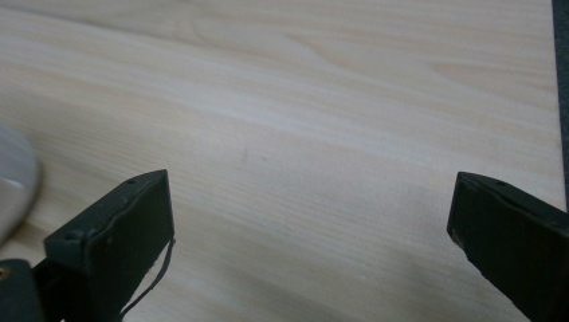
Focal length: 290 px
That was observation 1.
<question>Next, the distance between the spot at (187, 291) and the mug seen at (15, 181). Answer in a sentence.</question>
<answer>That's roughly 4.2 inches.</answer>
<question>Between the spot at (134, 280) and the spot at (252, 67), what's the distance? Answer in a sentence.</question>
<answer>The distance is about 5.2 inches.</answer>
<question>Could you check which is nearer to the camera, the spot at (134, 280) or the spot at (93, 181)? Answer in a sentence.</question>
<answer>The spot at (134, 280) is nearer the lens.</answer>
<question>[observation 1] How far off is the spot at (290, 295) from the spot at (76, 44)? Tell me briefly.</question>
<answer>8.6 inches</answer>
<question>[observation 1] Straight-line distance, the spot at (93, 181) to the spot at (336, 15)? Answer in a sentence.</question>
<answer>I get 6.7 inches.</answer>
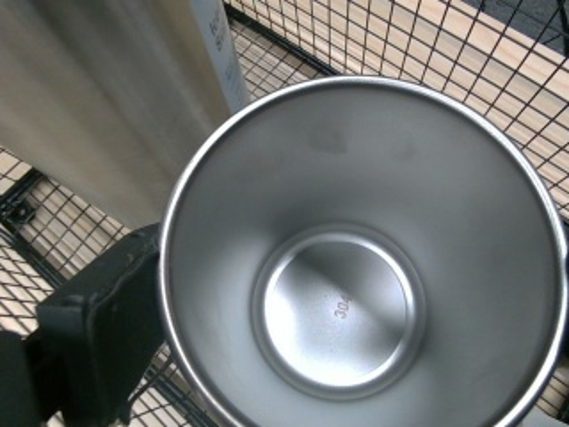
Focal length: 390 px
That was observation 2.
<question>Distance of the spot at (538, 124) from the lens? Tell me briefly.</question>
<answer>9.0 inches.</answer>
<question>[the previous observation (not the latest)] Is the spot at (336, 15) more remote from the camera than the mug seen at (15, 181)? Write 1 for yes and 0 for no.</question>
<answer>1</answer>
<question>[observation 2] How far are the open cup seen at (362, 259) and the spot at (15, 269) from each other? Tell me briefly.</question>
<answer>Somewhere around 8.6 inches.</answer>
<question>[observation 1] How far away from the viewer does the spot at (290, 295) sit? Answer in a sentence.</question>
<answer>That's 4.3 inches.</answer>
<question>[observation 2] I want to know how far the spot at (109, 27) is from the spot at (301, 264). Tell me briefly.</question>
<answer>Around 3.1 inches, point to point.</answer>
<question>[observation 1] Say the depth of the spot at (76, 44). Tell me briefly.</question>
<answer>7.9 inches from the camera.</answer>
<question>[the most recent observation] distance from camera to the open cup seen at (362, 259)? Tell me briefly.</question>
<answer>About 4.8 inches.</answer>
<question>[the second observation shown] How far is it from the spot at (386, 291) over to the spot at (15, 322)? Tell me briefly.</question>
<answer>Close to 8.6 inches.</answer>
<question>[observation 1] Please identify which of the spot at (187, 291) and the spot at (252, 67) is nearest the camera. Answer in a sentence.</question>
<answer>The spot at (187, 291) is nearer.</answer>
